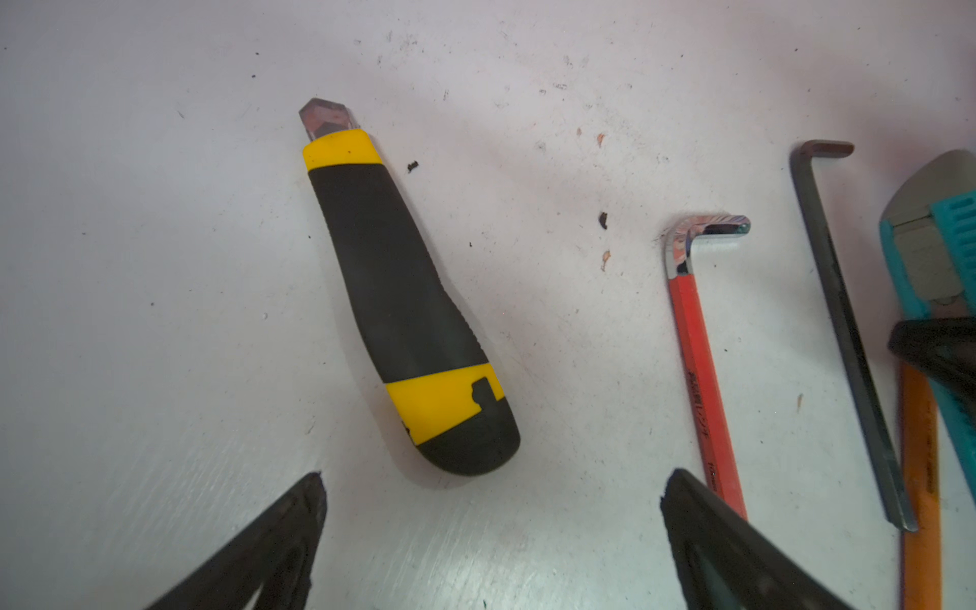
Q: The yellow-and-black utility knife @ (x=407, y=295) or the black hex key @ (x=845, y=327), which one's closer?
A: The yellow-and-black utility knife
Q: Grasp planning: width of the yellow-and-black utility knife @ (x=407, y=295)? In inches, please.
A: 1.4 in
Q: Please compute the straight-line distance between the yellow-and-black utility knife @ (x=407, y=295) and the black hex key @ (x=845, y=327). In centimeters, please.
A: 22.8 cm
